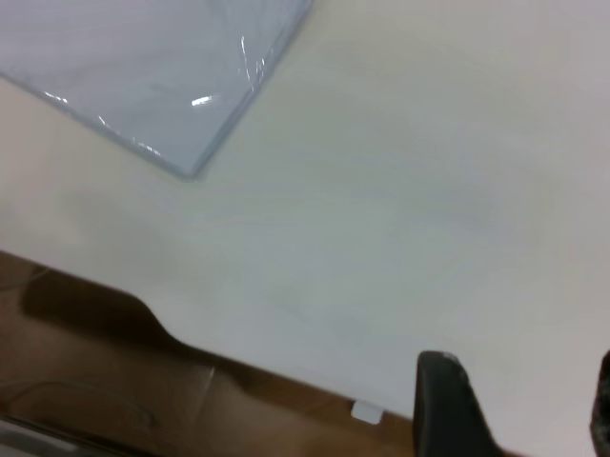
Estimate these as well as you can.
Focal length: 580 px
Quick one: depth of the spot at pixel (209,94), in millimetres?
~524 millimetres.
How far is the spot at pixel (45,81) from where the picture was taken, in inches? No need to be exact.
~21 inches.
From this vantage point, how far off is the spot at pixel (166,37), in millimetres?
~536 millimetres.
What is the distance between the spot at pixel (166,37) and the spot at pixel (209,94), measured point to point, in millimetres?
~69 millimetres.
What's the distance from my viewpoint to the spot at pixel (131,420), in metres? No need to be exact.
~1.19 metres.
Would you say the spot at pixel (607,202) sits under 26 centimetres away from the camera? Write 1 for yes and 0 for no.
0
